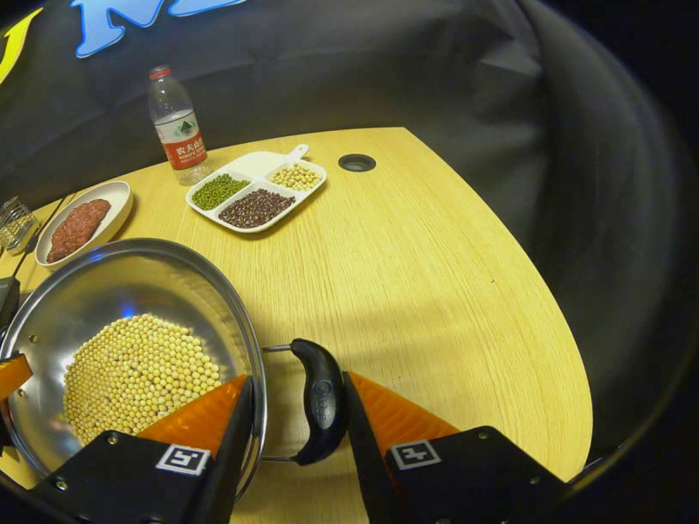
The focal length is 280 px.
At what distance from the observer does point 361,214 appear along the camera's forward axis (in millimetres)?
308

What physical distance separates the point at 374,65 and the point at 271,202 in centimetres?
36.0

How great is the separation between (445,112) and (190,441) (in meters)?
0.631

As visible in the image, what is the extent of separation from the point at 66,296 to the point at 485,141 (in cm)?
74.6

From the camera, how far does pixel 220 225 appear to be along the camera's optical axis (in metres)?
0.298

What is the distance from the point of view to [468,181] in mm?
573

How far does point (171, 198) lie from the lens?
0.344 meters

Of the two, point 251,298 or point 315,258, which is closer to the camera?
point 251,298

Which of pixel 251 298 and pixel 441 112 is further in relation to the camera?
pixel 441 112

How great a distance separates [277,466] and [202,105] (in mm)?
579

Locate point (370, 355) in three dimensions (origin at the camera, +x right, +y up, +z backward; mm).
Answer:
(18, -79, -198)

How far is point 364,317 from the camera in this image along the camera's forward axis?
0.221 m

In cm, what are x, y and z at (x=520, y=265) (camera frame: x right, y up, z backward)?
(18.8, -0.4, -26.0)

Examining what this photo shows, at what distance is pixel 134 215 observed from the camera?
0.319 meters

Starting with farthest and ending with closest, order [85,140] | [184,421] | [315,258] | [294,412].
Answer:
[85,140]
[315,258]
[294,412]
[184,421]

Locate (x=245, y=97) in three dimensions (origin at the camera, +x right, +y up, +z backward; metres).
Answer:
(-0.166, 0.337, -0.387)

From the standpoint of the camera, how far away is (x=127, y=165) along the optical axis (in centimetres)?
40.6

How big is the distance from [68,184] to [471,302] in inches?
30.91

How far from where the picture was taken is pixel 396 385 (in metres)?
0.181

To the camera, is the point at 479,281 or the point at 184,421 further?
the point at 479,281

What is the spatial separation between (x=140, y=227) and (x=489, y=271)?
0.436 meters

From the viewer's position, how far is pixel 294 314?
22.1 centimetres

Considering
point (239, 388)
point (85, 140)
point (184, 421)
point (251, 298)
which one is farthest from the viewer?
point (85, 140)
